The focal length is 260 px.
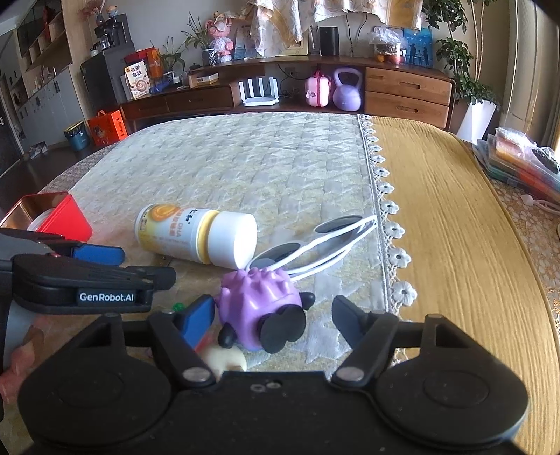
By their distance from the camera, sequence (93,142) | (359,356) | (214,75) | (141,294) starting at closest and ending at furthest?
1. (359,356)
2. (141,294)
3. (214,75)
4. (93,142)

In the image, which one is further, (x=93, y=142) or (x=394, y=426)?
(x=93, y=142)

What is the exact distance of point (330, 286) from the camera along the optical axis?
0.627 ft

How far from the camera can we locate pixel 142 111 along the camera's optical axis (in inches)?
70.11

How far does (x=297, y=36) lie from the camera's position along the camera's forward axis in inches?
49.18

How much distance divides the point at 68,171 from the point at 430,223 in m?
0.72

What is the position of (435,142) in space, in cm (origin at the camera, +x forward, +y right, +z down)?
(35.6, 27.1, -16.2)

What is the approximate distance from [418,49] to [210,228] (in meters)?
1.76

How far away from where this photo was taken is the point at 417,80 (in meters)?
1.05

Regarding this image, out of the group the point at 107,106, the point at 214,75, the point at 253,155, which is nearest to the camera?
the point at 253,155

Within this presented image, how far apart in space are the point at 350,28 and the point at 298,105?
0.68 m

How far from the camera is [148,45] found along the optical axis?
64.20 inches

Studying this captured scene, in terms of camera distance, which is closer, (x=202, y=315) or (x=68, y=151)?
(x=202, y=315)

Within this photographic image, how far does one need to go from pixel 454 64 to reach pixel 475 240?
5.009 ft

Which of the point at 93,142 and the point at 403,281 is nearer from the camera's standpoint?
the point at 403,281

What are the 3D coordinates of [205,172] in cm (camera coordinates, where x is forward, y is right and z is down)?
(33.7, -9.3, -9.0)

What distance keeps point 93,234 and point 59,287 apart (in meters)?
0.22

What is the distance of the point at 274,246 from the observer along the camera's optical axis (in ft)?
0.72

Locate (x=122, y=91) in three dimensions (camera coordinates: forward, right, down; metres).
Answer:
(1.747, -1.348, -1.304)

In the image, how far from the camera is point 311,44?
4.408 feet

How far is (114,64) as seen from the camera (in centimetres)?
155.6

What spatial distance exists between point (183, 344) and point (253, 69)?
181.6 centimetres

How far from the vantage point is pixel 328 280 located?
0.642ft
